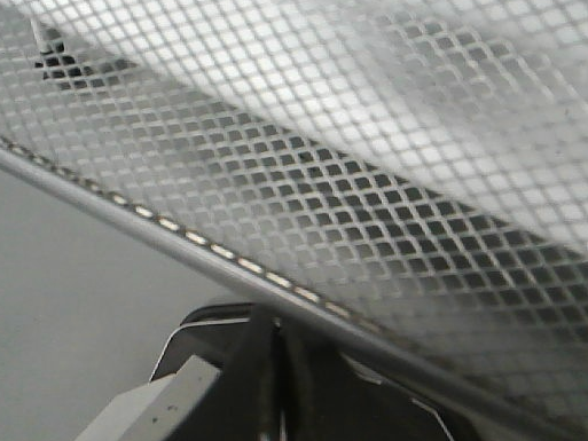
please estimate depth for the point at <65, 423>
Report lengths in centimetres. roughly 112.2 cm
What's the camera depth reading for the point at <383, 8> in centimetres? roughly 19.6 cm
Quick one: depth of the point at <106, 96> in centimetres? roughly 20.8 cm
Who's closer to the camera, the point at <447, 245> or the point at <31, 323>? the point at <447, 245>
depth from camera for the point at <4, 310>
Report lengths in centimetres. roughly 117.1 cm
